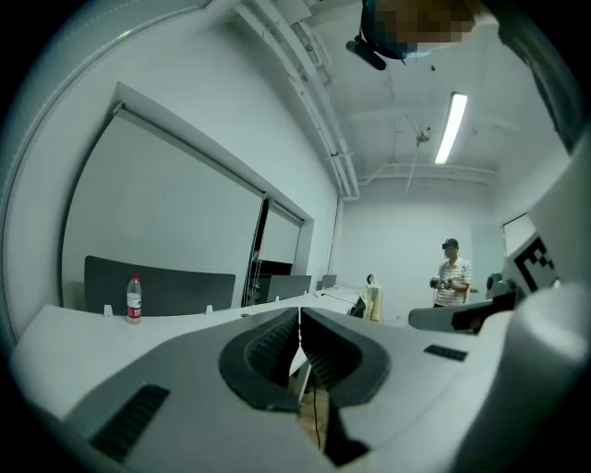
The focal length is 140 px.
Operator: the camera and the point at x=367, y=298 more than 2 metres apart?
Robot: no
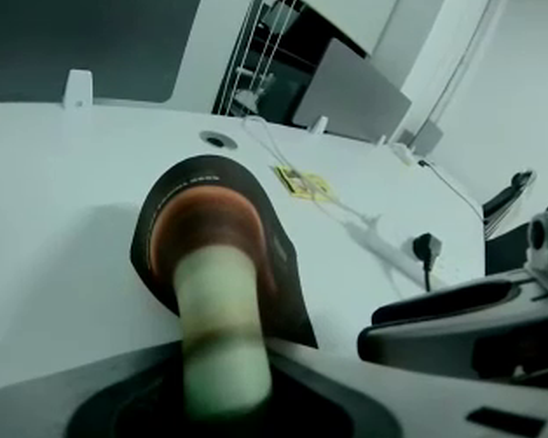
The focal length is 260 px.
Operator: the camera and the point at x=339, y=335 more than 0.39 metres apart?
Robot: no
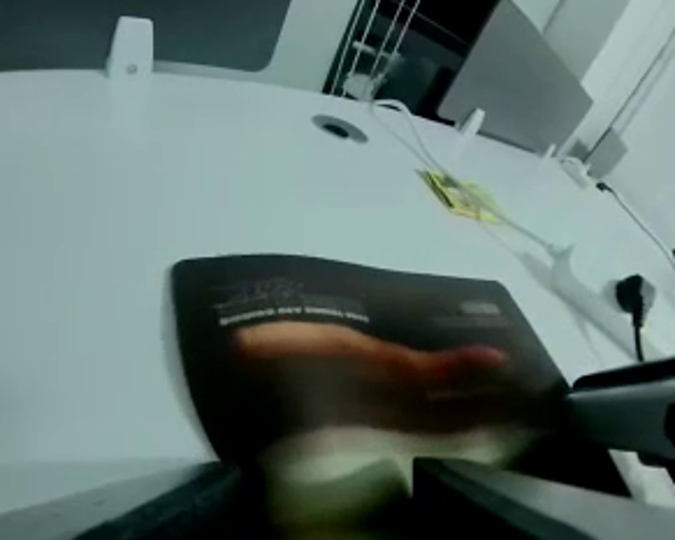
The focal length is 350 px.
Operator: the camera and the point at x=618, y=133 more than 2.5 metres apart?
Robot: no
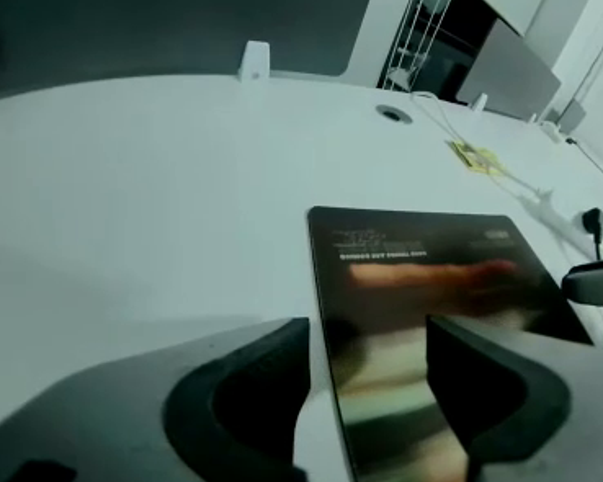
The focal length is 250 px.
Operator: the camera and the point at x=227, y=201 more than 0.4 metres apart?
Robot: no
